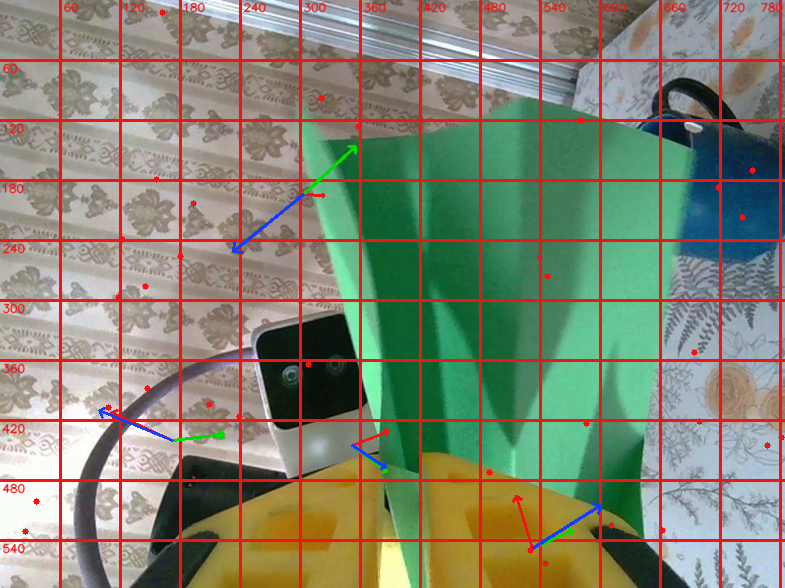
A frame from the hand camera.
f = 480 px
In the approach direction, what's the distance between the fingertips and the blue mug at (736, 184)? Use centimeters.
approx. 21.0cm
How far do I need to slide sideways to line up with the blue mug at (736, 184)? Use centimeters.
20.2cm right
